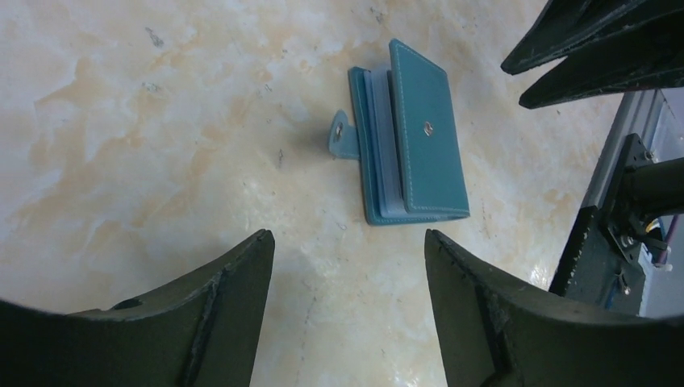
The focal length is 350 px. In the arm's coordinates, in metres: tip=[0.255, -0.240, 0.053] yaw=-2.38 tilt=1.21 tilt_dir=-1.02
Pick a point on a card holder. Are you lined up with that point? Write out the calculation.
Card holder: pixel (428, 156)
Going straight down, the gripper lands at: (307, 250)
Error right in the picture ≈ 0.062 m
Error up in the picture ≈ 0.055 m
Picture right, in the arm's axes = (cos(yaw), sin(yaw)) = (cos(-2.38), sin(-2.38)) = (-0.724, -0.690)
Picture up, in the arm's axes = (-sin(yaw), cos(yaw)) = (0.690, -0.724)
Move = error right × picture right + error up × picture up = 0.062 × (-0.724, -0.690) + 0.055 × (0.690, -0.724) = (-0.007, -0.083) m
New position = tip + move = (0.255, -0.240) + (-0.007, -0.083) = (0.248, -0.323) m
Distance to move = √((-0.007)² + (-0.083)²) = 0.083 m
Lined up (within 0.02 m)? 0.083 ≥ 0.02, so no
